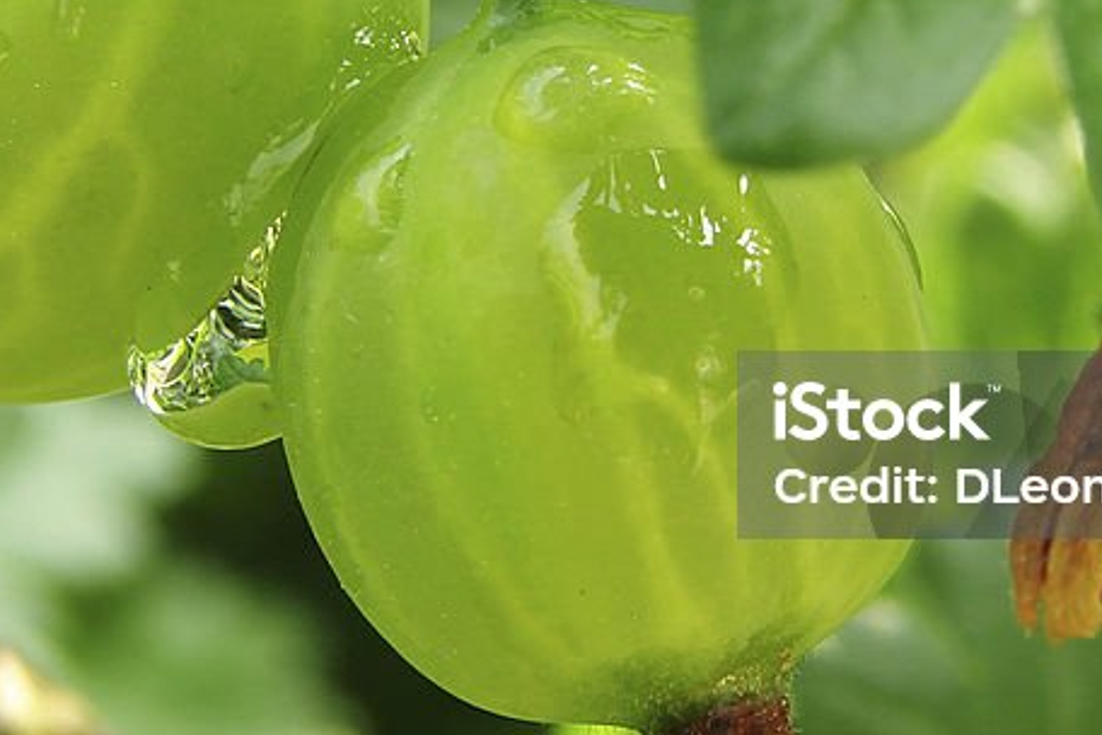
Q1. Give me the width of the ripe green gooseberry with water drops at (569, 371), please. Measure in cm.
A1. 2 centimeters

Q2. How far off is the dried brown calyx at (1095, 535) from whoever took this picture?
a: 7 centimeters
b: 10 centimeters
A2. b

